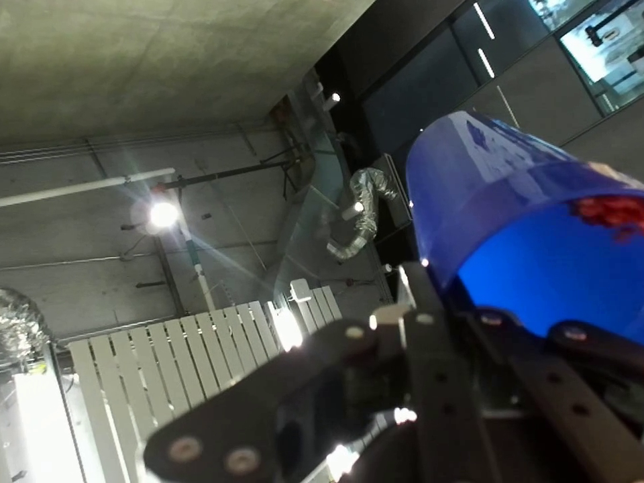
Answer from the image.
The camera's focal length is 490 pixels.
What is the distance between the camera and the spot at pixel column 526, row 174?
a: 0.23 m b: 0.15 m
b
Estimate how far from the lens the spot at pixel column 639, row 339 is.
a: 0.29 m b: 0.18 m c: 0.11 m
b
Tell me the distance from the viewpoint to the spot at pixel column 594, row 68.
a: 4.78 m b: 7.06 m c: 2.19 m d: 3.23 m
a
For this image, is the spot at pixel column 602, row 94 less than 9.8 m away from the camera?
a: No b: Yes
b
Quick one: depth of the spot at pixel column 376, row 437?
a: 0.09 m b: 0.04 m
a
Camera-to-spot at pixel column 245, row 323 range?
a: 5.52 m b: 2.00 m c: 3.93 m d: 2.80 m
c
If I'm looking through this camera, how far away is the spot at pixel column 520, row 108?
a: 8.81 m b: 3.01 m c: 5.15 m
c
